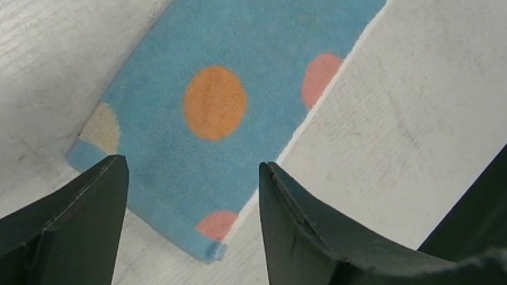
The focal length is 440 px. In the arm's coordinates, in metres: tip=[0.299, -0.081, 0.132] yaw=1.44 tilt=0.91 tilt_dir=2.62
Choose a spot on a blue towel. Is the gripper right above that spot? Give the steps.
Blue towel: pixel (216, 88)
Spot straight below the gripper: (108, 134)
Error right in the image ≈ 0.070 m
Error up in the image ≈ 0.027 m
Image right, in the arm's axes = (cos(yaw), sin(yaw)) = (cos(1.44), sin(1.44)) = (0.130, 0.991)
Image up, in the arm's axes = (-sin(yaw), cos(yaw)) = (-0.991, 0.130)
Move = error right · image right + error up · image up = 0.070 · (0.130, 0.991) + 0.027 · (-0.991, 0.130) = (-0.018, 0.073) m
Goal = tip + move = (0.299, -0.081) + (-0.018, 0.073) = (0.281, -0.008) m
Distance to move = √((-0.018)² + 0.073²) = 0.075 m
Lined up (within 0.02 m)? 0.075 ≥ 0.02, so no
